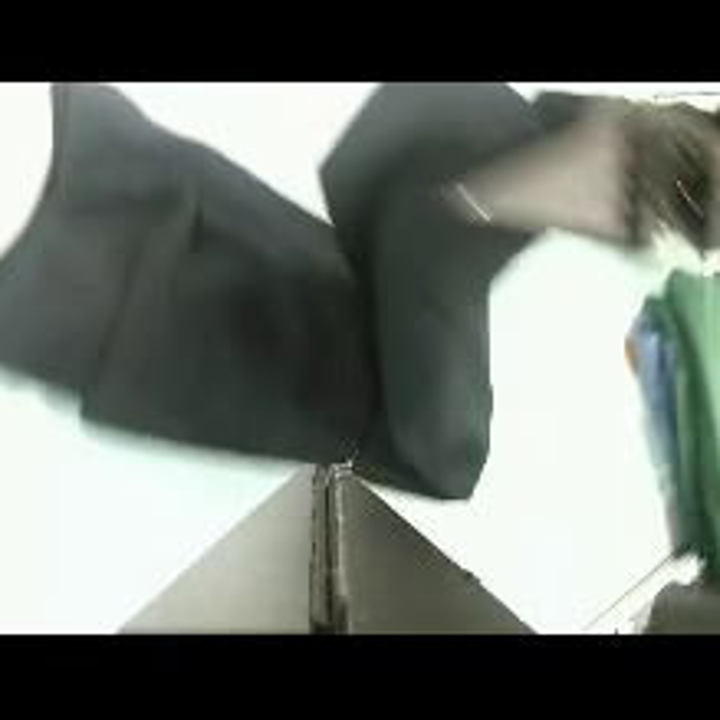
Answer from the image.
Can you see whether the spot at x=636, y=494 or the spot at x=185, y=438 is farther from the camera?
spot at x=636, y=494

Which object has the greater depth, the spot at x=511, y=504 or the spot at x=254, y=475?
spot at x=511, y=504

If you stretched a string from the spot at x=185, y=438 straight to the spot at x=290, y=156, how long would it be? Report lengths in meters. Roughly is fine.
0.19

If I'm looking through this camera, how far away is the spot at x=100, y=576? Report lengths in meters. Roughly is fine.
0.39

